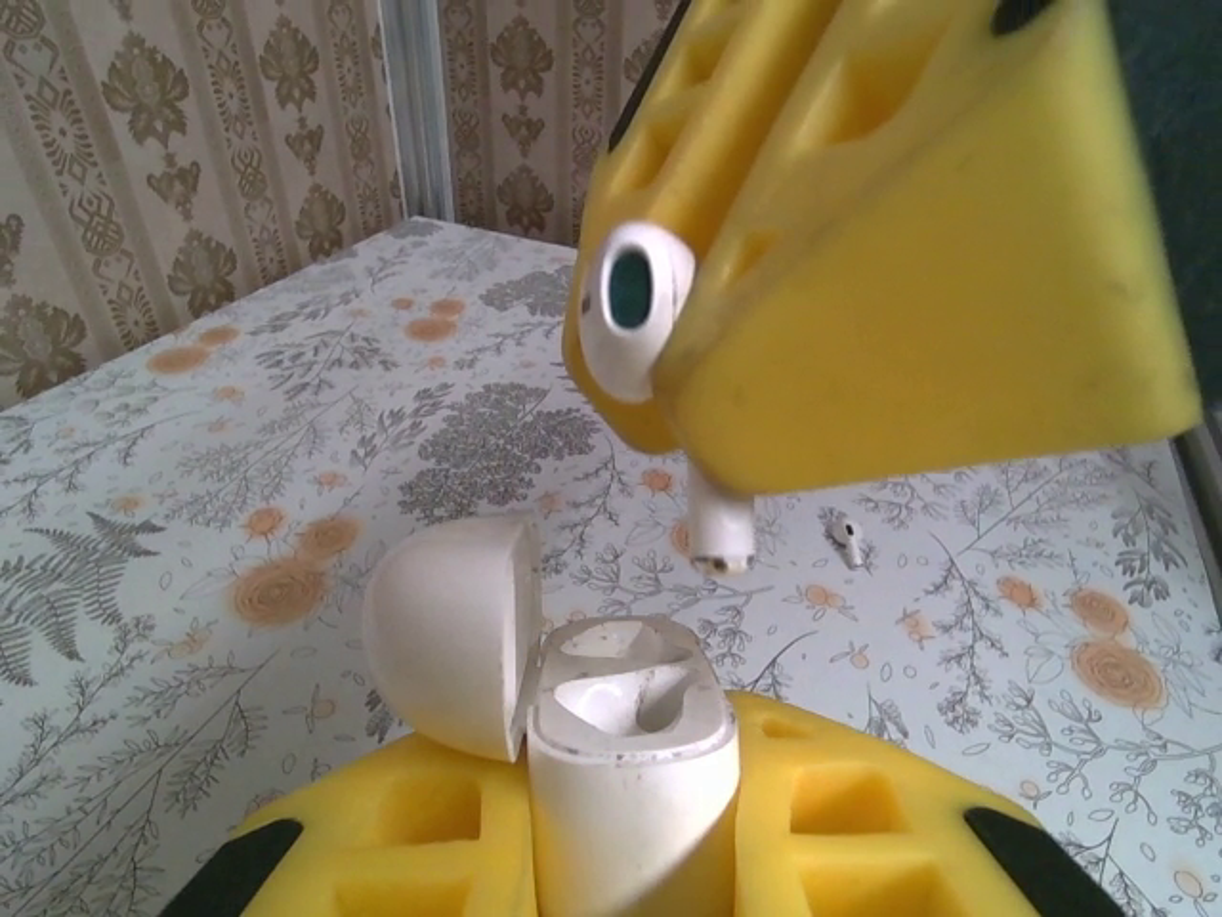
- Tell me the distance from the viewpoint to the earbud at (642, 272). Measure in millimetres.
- 61mm
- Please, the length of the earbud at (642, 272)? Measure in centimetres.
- 1.5cm
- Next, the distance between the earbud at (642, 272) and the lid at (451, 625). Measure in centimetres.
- 3.4cm
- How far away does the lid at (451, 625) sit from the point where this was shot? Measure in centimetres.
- 6.4cm
